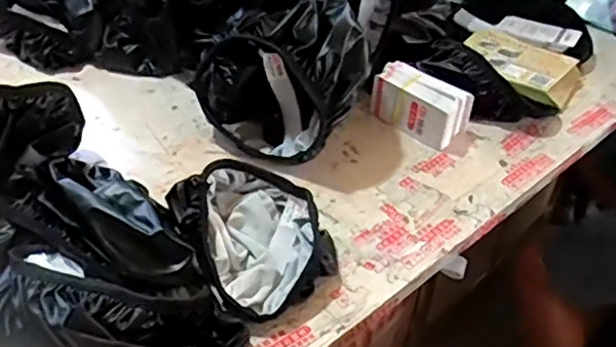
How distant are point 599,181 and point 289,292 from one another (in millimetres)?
845

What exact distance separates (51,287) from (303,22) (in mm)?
348

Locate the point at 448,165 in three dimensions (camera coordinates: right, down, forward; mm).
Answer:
(158, -9, 703)

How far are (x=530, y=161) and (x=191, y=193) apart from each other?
387 millimetres

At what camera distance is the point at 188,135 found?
728 millimetres

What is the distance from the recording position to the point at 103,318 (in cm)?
45.3

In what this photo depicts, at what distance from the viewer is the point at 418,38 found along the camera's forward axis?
0.80 m

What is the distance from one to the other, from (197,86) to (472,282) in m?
0.98

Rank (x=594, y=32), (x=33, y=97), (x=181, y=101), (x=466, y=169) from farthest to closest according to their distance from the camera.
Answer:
(x=594, y=32) > (x=181, y=101) > (x=466, y=169) > (x=33, y=97)

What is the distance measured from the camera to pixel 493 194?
0.67m

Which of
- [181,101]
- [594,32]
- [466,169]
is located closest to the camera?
[466,169]

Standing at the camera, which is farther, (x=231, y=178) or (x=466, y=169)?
(x=466, y=169)

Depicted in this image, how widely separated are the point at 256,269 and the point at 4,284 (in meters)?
0.20

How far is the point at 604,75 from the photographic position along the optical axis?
2.790ft

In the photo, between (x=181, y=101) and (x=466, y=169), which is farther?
(x=181, y=101)

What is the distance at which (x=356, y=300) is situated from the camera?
21.71 inches

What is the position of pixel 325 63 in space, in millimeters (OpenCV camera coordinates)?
(17, -107, 604)

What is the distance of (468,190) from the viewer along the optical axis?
67.4 centimetres

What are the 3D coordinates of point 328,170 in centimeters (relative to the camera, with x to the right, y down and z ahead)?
(2.2, -0.3, 69.3)

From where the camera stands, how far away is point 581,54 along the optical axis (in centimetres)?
84.9

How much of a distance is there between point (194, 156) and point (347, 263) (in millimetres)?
223

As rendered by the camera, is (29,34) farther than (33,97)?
Yes

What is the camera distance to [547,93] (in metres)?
0.79
